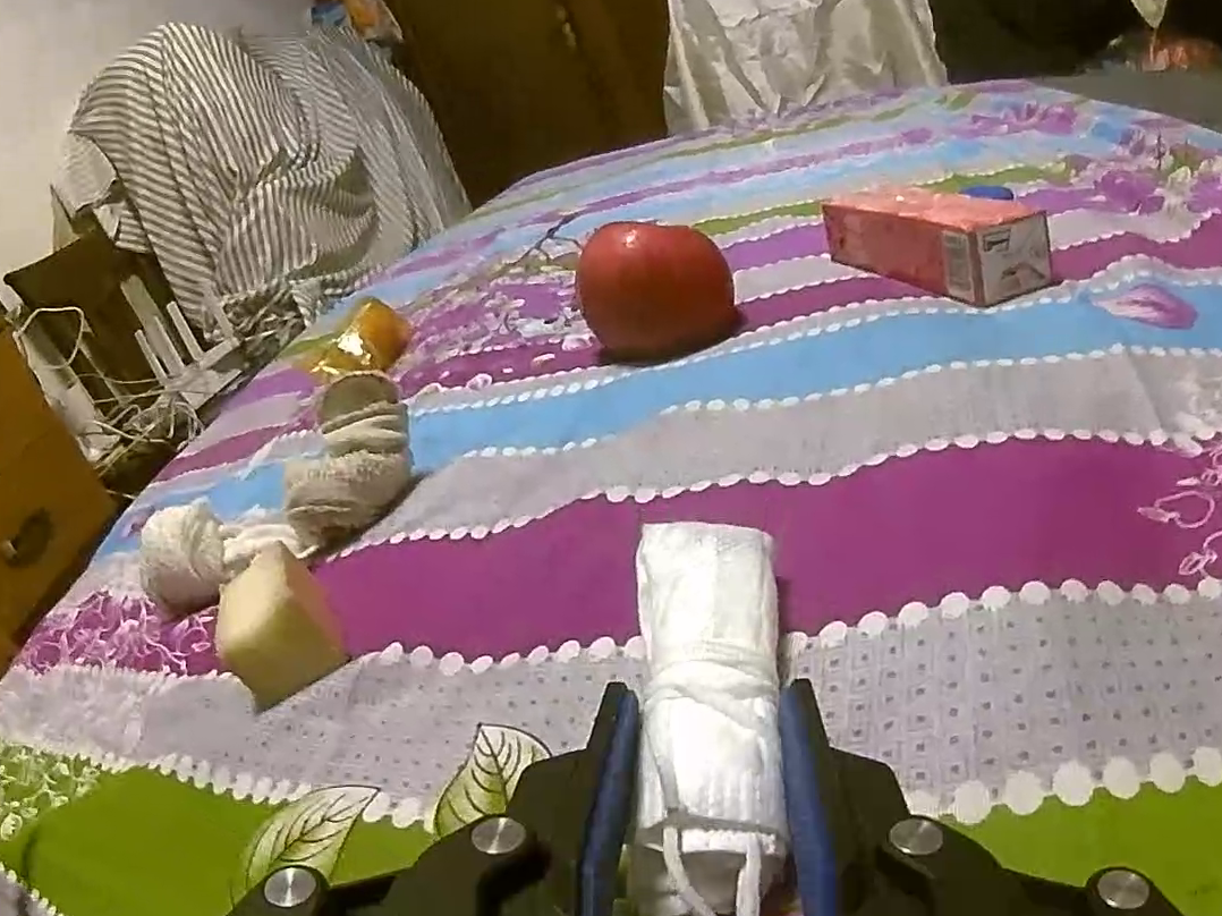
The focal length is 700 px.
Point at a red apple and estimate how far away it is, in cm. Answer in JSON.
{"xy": [653, 288], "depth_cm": 30.3}
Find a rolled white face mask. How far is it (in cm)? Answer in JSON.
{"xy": [710, 651], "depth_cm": 12.1}
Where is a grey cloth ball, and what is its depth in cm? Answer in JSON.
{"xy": [353, 458], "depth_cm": 24.1}
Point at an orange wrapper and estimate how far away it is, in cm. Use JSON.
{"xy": [364, 339], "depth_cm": 42.3}
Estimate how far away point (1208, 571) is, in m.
0.12
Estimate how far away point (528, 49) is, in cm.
207.1
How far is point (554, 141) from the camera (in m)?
2.28
